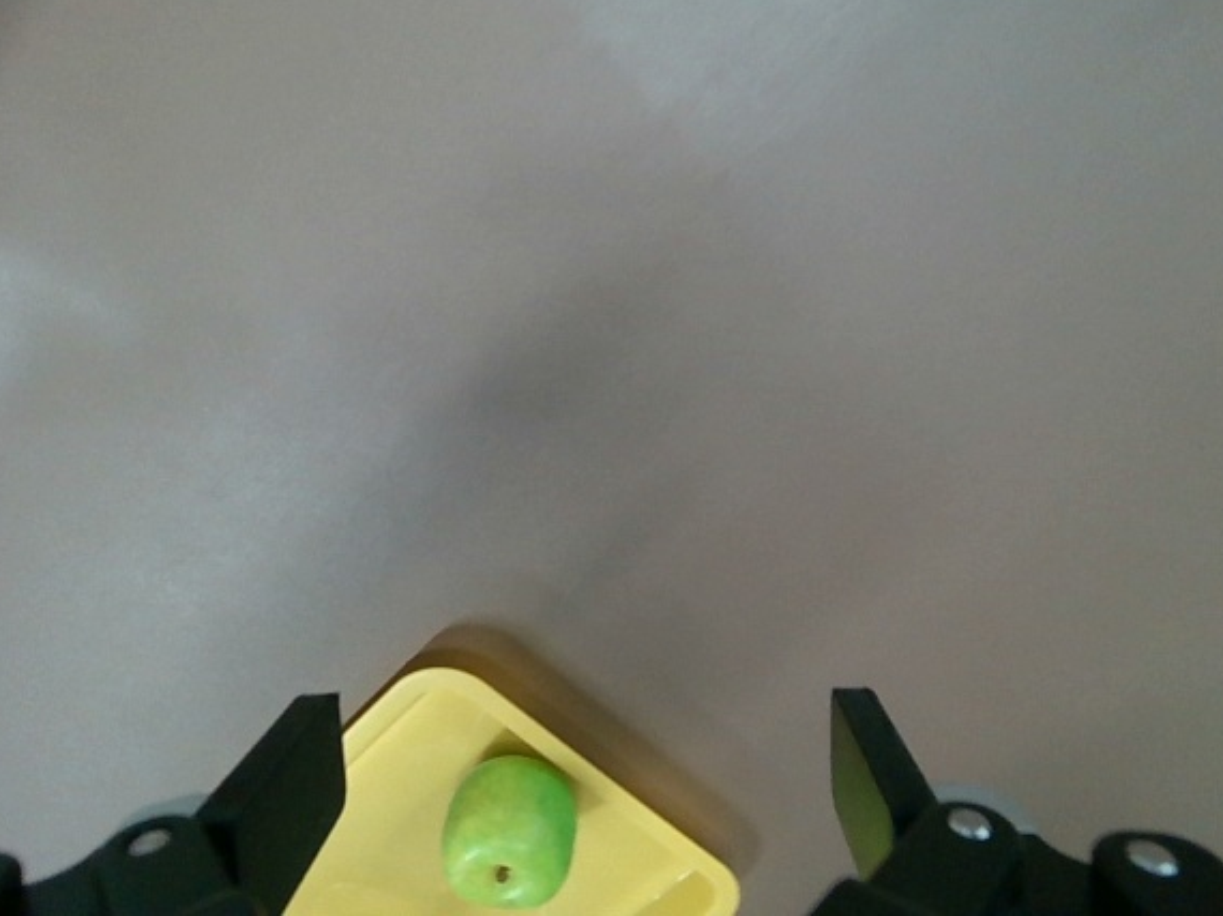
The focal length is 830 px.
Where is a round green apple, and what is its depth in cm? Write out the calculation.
Location: (511, 818)
Edge pixels: (447, 821), (574, 842)
Span in pixels = √((574 − 447)² + (842 − 821)²) = 129 px
Physical span ≈ 7.3 cm
Distance from the camera = focal length × physical span ÷ span in pixels = 830 × 7.3 ÷ 129 = 47.0 cm
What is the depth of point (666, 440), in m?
0.45
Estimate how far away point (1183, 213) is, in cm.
40.3
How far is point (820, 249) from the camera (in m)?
0.41
